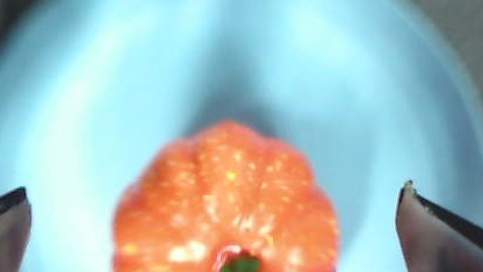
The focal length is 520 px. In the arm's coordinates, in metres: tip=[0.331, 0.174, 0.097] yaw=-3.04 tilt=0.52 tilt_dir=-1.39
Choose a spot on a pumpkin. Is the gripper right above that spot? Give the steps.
Pumpkin: at (226, 243)
Spot straight below the gripper: (218, 197)
Offset right in the image ≈ 0.003 m
Offset up in the image ≈ -0.014 m
Image right, in the arm's axes = (cos(yaw), sin(yaw)) = (cos(-3.04), sin(-3.04)) = (-0.995, -0.101)
Image up, in the arm's axes = (-sin(yaw), cos(yaw)) = (0.101, -0.995)
Move = offset right · image right + offset up · image up = 0.003 · (-0.995, -0.101) + (-0.014) · (0.101, -0.995) = (-0.004, 0.014) m
Target = tip + move = (0.331, 0.174) + (-0.004, 0.014) = (0.327, 0.188) m
Distance to move = √((-0.004)² + 0.014²) = 0.015 m
Lined up (within 0.02 m)? 0.015 < 0.02, so yes
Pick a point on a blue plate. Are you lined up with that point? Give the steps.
Blue plate: at (127, 56)
Spot straight below the gripper: (218, 197)
Offset right in the image ≈ -0.041 m
Offset up in the image ≈ 0.056 m
Image right, in the arm's axes = (cos(yaw), sin(yaw)) = (cos(-3.04), sin(-3.04)) = (-0.995, -0.101)
Image up, in the arm's axes = (-sin(yaw), cos(yaw)) = (0.101, -0.995)
Move = offset right · image right + offset up · image up = -0.041 · (-0.995, -0.101) + 0.056 · (0.101, -0.995) = (0.046, -0.052) m
Target = tip + move = (0.331, 0.174) + (0.046, -0.052) = (0.377, 0.122) m
Distance to move = √(0.046² + (-0.052)²) = 0.069 m
Lined up (within 0.02 m)? 0.069 ≥ 0.02, so no
